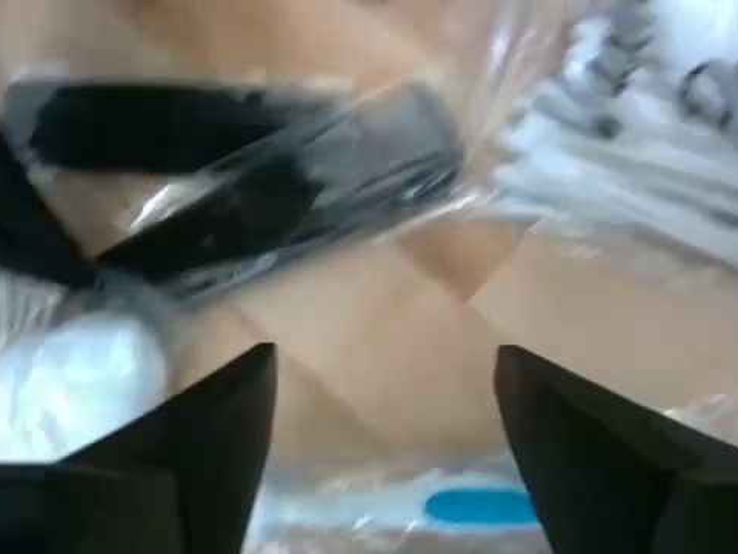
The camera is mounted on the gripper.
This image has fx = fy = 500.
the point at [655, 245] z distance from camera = 117 mm
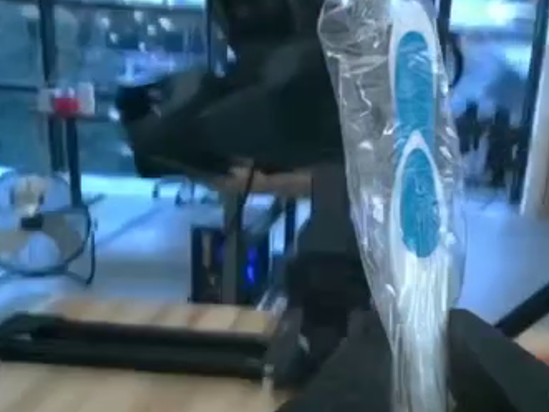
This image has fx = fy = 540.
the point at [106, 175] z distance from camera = 4432 mm
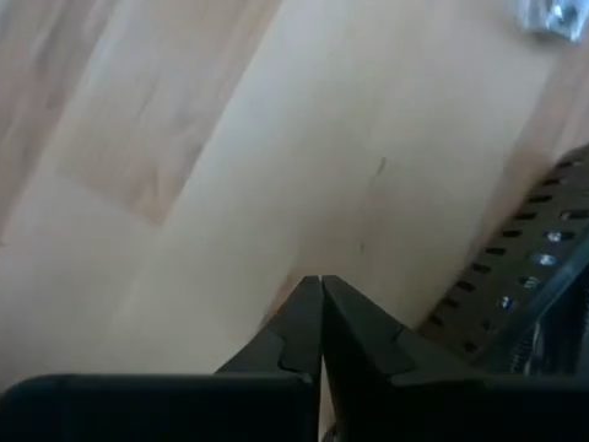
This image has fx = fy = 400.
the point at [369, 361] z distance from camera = 63 mm
